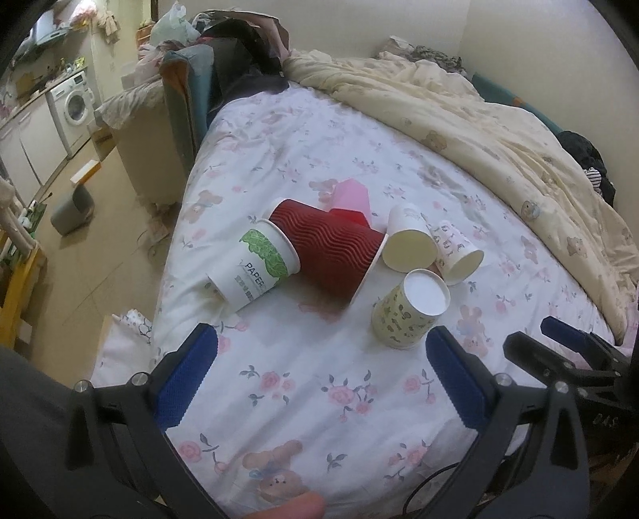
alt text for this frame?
A wide-angle view of a gripper reaching toward a group of disposable cups on a bed in a cluttered room.
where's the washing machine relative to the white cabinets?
It's right next to them, at the far end of the counter run.
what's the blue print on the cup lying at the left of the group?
The print is green, not blue.
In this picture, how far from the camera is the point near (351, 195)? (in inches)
12.5
